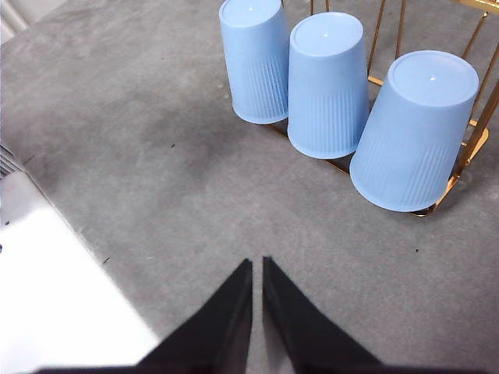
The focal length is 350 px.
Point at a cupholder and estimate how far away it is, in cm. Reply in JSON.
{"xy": [472, 144], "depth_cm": 30.4}
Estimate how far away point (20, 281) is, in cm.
39.0
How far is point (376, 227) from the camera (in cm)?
33.6
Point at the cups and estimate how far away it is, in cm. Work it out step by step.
Position in the image: (325, 82)
Opposite edges: (288, 85), (367, 85)
Size in pixels = 367 − 288 = 79 px
Actual size ≈ 6.5 cm
Depth = focal length × actual size ÷ size in pixels = 350 × 6.5 ÷ 79 = 28.8 cm
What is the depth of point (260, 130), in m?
0.430
